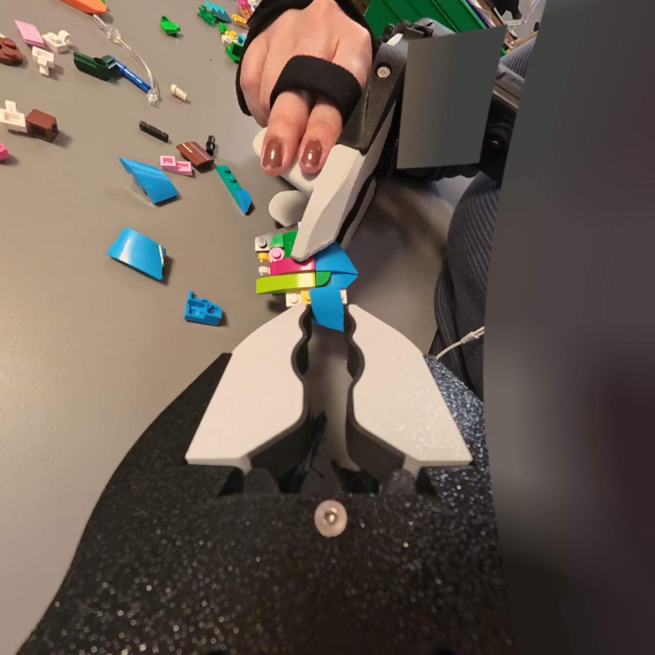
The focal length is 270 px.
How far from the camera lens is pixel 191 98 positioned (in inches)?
8.03

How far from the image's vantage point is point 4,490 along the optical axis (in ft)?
0.28

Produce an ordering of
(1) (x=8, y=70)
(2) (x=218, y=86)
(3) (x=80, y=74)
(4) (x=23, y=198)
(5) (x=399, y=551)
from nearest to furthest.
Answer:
(5) (x=399, y=551)
(4) (x=23, y=198)
(1) (x=8, y=70)
(3) (x=80, y=74)
(2) (x=218, y=86)

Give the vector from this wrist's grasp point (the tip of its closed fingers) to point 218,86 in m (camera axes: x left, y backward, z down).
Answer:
(0.091, -0.083, -0.190)

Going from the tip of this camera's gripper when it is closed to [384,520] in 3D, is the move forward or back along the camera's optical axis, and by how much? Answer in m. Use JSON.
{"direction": "back", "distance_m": 0.094}

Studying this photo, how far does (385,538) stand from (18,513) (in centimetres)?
11.3

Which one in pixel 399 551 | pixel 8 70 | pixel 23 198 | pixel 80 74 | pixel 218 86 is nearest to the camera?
pixel 399 551

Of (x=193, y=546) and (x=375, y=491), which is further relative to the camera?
(x=375, y=491)

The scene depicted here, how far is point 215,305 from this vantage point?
0.464 feet

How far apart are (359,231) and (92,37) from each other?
219 millimetres

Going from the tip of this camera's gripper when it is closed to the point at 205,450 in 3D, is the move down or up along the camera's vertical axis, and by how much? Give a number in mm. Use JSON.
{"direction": "down", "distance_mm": 38}

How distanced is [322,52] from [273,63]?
1.05 inches

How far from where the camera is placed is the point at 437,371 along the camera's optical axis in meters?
0.09

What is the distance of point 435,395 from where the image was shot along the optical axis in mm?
79

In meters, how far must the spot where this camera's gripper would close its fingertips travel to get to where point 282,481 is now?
0.09

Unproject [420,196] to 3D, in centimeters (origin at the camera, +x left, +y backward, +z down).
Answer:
(-11.9, -35.4, -16.9)

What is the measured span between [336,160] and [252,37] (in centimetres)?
10.2

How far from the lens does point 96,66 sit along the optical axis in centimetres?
16.2

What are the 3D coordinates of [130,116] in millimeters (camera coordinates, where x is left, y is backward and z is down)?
(121, -168, -129)

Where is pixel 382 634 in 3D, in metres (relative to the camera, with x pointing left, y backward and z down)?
(-0.008, -0.038, 0.042)

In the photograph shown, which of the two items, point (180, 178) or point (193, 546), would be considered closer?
point (193, 546)

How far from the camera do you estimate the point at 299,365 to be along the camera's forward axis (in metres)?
0.10

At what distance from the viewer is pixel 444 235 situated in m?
0.34

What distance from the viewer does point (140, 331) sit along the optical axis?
0.12 metres

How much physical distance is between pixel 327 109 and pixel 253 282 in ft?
0.31

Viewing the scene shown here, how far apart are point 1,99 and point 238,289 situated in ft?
0.46

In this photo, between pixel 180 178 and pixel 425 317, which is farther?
pixel 425 317
